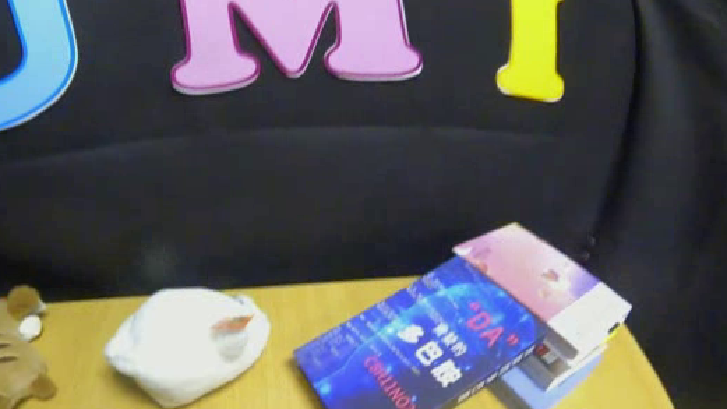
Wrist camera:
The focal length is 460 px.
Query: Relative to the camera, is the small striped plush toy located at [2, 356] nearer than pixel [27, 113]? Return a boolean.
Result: True
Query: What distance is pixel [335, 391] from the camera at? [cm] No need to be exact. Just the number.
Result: 47
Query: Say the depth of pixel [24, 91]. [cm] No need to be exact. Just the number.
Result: 50
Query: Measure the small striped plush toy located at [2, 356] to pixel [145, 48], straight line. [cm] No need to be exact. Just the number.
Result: 52
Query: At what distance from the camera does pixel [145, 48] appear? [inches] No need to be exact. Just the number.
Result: 21
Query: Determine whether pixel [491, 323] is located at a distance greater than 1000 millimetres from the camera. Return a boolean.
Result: False
